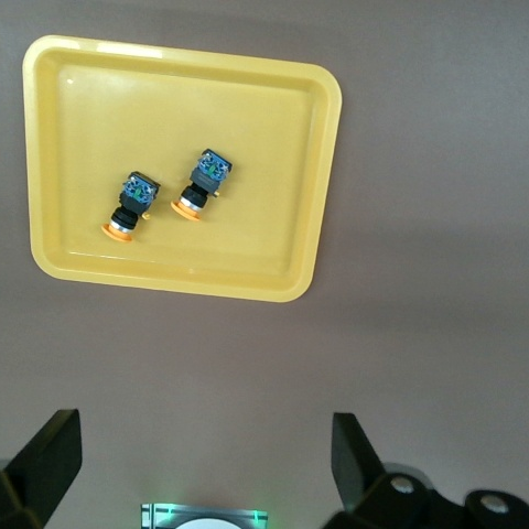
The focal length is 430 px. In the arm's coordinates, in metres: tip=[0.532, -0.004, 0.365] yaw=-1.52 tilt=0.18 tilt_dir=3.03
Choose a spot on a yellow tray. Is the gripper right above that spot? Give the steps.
Yellow tray: pixel (116, 109)
Where the gripper would land: (235, 228)
Offset right in the picture ~ -0.132 m
Offset up in the picture ~ 0.138 m
Picture right, in the arm's axes = (cos(yaw), sin(yaw)) = (cos(-1.52), sin(-1.52)) = (0.051, -0.999)
Picture up, in the arm's axes = (-sin(yaw), cos(yaw)) = (0.999, 0.051)
Move = offset right * picture right + offset up * picture up = -0.132 * (0.051, -0.999) + 0.138 * (0.999, 0.051) = (0.131, 0.139) m
Goal = tip + move = (0.532, -0.004) + (0.131, 0.139) = (0.663, 0.135) m
Length of the move = sqrt(0.131**2 + 0.139**2) = 0.191 m
Lined up (within 0.02 m)? 0.191 >= 0.02, so no
